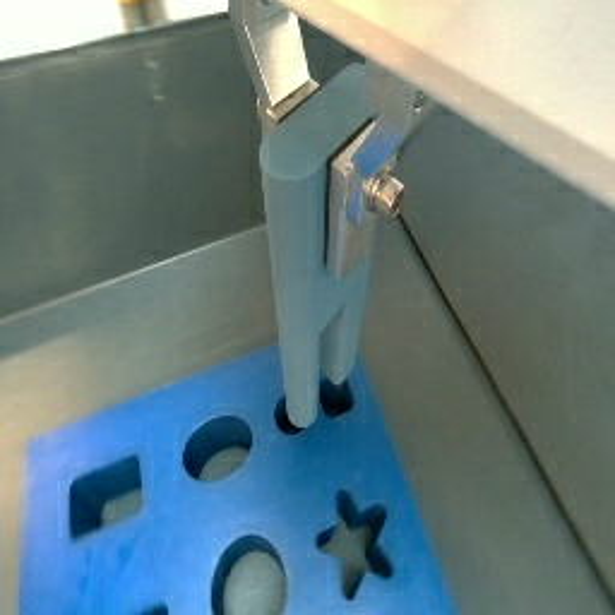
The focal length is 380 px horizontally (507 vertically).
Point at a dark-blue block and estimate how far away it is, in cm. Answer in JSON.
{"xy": [289, 491], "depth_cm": 23.4}
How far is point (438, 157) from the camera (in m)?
0.370
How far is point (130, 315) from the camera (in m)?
0.344
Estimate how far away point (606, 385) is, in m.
0.264
